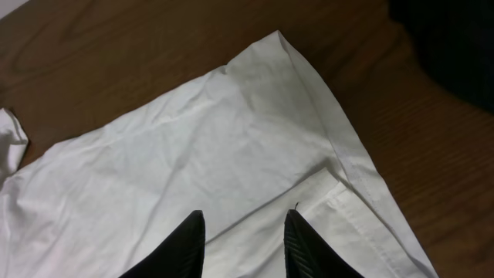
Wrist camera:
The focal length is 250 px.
Tapping the dark garment located at (448,24) on its left edge sends it which way, away from the centre or toward the centre of the image?
Answer: Away from the centre.
If this photo were flipped vertically, which side would the dark garment located at (448,24) be on, right or left?
Answer: Right.
